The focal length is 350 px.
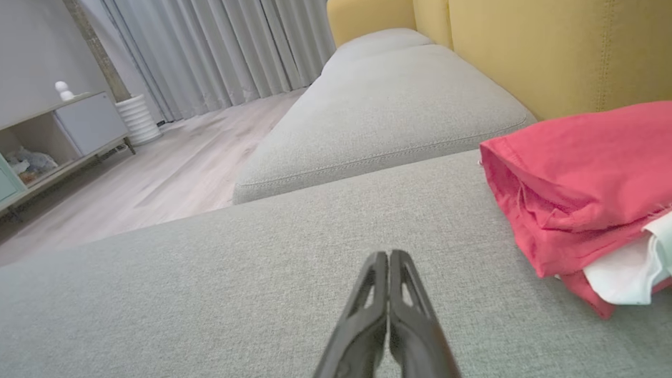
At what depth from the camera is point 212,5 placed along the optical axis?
3.48 m

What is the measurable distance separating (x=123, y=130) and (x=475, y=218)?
3.14m

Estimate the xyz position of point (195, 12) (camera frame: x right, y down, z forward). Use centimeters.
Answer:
(-123.3, -156.0, 351.5)

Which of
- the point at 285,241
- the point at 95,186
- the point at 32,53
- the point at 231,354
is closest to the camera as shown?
the point at 231,354

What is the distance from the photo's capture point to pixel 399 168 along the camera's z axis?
420mm

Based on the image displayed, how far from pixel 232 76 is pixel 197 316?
3.76 m

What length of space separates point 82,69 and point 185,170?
5.771 ft

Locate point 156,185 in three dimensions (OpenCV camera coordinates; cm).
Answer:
(-94.1, -1.0, 201.9)

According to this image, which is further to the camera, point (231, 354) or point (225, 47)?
point (225, 47)

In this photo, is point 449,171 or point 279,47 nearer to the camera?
point 449,171

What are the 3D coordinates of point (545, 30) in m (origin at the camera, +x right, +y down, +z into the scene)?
(0.348, -0.266, 0.575)

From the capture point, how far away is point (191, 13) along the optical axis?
3.52m

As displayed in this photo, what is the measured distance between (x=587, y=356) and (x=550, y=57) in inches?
22.81

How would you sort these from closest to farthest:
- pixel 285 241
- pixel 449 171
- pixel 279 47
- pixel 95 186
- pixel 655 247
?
1. pixel 655 247
2. pixel 285 241
3. pixel 449 171
4. pixel 95 186
5. pixel 279 47

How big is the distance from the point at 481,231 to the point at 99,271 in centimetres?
36.8

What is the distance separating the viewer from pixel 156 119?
12.807ft

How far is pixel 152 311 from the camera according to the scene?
0.27 m

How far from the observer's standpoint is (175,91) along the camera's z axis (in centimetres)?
381.6

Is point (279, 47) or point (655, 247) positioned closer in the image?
point (655, 247)

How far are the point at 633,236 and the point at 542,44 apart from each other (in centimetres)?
56.0

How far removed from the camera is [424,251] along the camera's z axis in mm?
236

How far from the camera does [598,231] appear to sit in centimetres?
16.5

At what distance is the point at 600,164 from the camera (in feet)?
0.63
